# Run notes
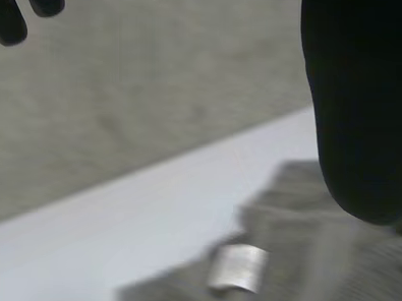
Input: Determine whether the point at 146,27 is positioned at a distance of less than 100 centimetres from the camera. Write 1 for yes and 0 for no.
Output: 1
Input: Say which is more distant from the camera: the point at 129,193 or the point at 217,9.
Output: the point at 217,9
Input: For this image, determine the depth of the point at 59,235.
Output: approx. 55.9 centimetres
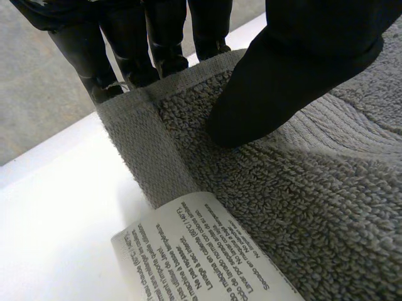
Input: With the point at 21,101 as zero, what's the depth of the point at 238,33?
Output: approx. 9.9 centimetres
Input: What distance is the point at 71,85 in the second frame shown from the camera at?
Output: approx. 49.9 centimetres
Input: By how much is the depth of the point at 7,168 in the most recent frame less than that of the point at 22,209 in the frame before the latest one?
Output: 19.0 centimetres
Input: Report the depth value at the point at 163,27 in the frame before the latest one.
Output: approx. 72.7 centimetres
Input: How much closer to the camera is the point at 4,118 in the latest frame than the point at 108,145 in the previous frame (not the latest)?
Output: 25.1 centimetres
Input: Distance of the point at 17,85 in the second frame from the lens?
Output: approx. 45.9 centimetres
